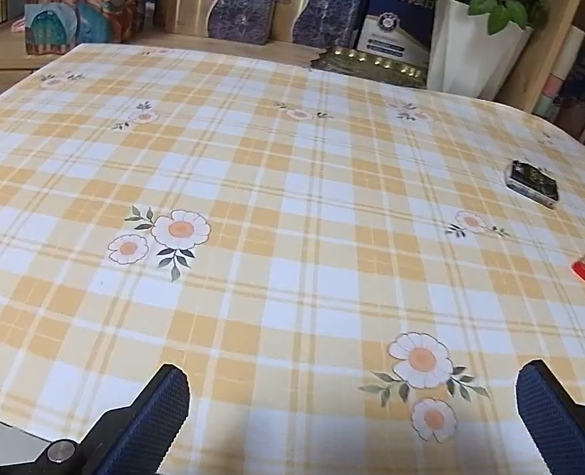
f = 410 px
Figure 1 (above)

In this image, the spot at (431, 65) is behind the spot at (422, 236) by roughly fourteen inches.
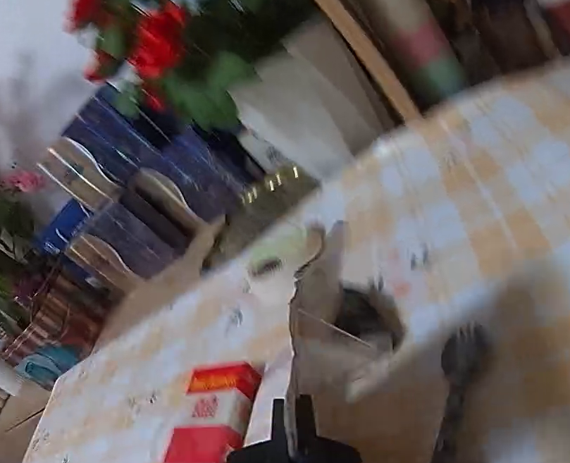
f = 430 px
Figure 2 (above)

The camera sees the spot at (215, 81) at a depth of fifteen inches.
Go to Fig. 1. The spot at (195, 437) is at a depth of seven inches.
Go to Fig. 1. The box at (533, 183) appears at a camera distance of fifteen inches.
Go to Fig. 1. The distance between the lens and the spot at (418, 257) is eleven inches.
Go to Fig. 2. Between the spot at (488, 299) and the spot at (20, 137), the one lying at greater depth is the spot at (20, 137).
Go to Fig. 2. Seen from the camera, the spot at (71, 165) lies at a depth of twenty-nine inches.
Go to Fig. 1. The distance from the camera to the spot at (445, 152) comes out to seventeen inches.
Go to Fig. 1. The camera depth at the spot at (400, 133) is eighteen inches.
